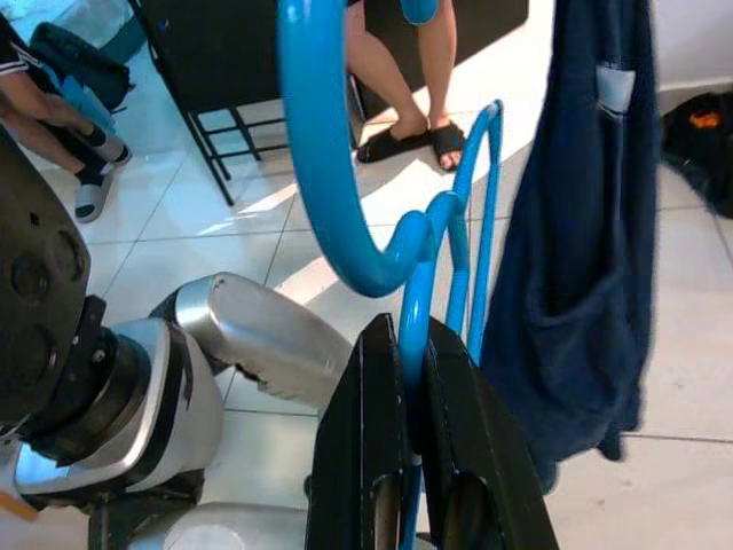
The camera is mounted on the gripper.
Query: How far is the spot at pixel <496, 460> to the spot at pixel <77, 279>?
(1) 181 millimetres (2) 265 millimetres
Result: 1
Query: Which is the closer of the two, the spot at pixel <403, 418> or the spot at pixel <205, 399>?
(1) the spot at pixel <205, 399> (2) the spot at pixel <403, 418>
Result: 2
Query: Please determine how far apart the spot at pixel <56, 464> and the spot at pixel <95, 448> are.
(1) 12 millimetres (2) 22 millimetres
Result: 2
Query: What is the distance between the camera and the spot at pixel <95, 448>?
(1) 1198 millimetres (2) 705 millimetres (3) 414 millimetres (4) 243 millimetres
Result: 4
